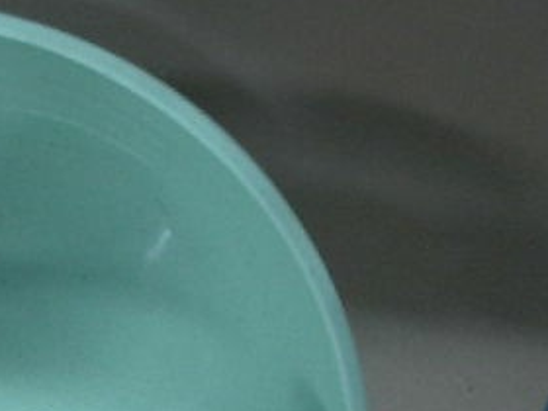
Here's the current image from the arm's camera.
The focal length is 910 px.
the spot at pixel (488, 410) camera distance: 21.8 cm
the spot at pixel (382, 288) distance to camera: 21.1 cm
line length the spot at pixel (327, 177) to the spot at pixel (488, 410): 6.7 cm
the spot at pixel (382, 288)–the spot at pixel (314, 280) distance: 5.1 cm
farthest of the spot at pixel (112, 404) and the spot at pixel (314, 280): The spot at pixel (112, 404)
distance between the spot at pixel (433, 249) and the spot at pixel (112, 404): 8.0 cm
